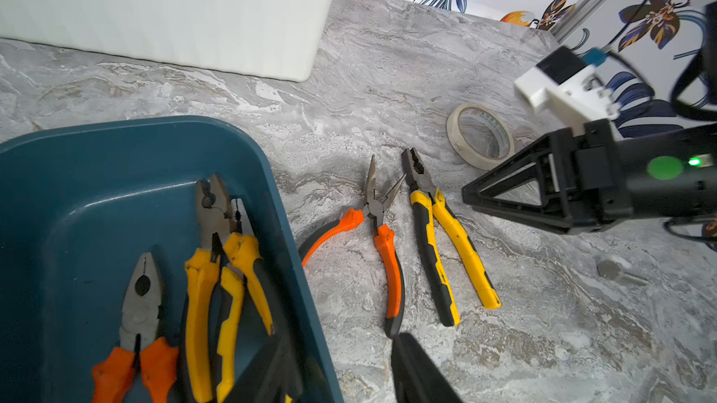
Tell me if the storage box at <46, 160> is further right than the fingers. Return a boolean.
false
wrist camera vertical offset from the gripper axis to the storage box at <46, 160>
33 mm up
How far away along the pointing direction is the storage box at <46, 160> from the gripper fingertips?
roughly 96 mm
